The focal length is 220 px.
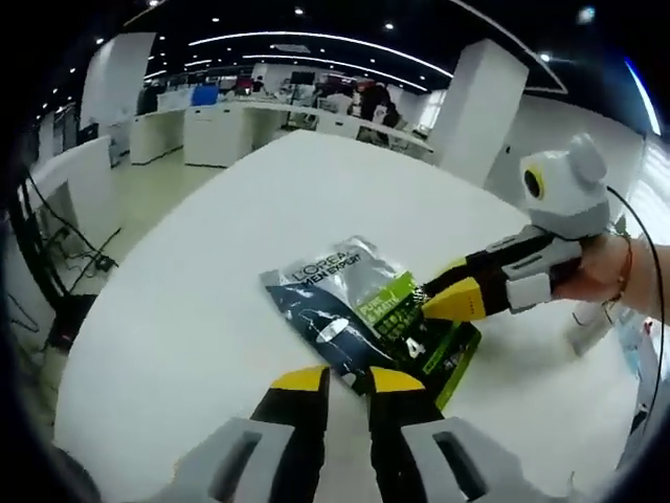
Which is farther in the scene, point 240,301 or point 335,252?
point 335,252

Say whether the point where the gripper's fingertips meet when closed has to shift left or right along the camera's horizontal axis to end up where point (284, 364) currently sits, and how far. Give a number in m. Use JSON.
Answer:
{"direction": "left", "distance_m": 0.032}

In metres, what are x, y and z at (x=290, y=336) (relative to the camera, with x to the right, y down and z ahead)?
(-0.033, 0.044, 0.127)

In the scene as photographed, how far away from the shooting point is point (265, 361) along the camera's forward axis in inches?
4.36

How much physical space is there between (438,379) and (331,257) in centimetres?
13.2

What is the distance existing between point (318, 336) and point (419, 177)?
533 mm

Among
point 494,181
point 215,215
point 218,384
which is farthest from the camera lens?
point 494,181

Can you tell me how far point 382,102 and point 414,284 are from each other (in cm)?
324.7

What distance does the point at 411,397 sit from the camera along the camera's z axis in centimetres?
7.0

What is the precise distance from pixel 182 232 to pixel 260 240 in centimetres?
8.1

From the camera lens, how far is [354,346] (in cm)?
13.5

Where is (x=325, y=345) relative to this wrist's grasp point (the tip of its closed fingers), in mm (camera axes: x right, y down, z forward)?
(-10, 0, 7)

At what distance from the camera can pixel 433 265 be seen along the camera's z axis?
0.758ft

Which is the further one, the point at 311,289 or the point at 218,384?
the point at 311,289

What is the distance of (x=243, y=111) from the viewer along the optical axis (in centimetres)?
162.1

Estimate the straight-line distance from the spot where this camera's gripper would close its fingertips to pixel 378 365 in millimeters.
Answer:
27

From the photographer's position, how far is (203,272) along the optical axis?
0.463 ft

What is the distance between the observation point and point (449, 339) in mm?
155

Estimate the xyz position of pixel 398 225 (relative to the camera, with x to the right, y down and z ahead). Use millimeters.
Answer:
(70, -50, 279)

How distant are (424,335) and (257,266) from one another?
138mm

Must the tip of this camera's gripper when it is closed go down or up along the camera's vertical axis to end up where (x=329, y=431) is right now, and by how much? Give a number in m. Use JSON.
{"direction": "down", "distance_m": 0.035}

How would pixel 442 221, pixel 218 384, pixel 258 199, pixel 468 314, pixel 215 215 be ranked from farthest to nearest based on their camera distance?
pixel 442 221, pixel 258 199, pixel 215 215, pixel 468 314, pixel 218 384

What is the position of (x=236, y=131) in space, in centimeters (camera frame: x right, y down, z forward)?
(-109.4, -133.8, 173.9)

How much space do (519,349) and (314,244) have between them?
23.9cm

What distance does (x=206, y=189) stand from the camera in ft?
0.758

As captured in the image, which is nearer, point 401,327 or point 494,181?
point 401,327

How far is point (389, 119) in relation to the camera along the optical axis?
2.492 meters
